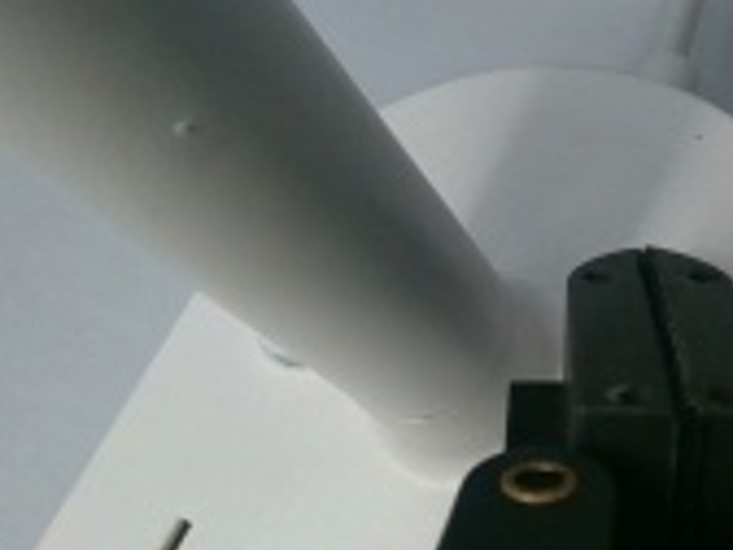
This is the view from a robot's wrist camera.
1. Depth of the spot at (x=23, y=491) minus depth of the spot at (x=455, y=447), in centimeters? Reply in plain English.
Something like 8.2 centimetres.
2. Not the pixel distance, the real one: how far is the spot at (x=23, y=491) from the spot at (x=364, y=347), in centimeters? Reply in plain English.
Best guess: 11.8 centimetres.
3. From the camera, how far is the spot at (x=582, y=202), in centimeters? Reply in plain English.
Looks like 12.7 centimetres.
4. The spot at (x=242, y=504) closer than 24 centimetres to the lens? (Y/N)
Y
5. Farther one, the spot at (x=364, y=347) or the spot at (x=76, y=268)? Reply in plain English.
The spot at (x=76, y=268) is more distant.
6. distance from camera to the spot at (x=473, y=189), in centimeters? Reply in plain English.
That's 13.3 centimetres.
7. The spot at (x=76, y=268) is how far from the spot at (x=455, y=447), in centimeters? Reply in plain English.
That's roughly 12.3 centimetres.
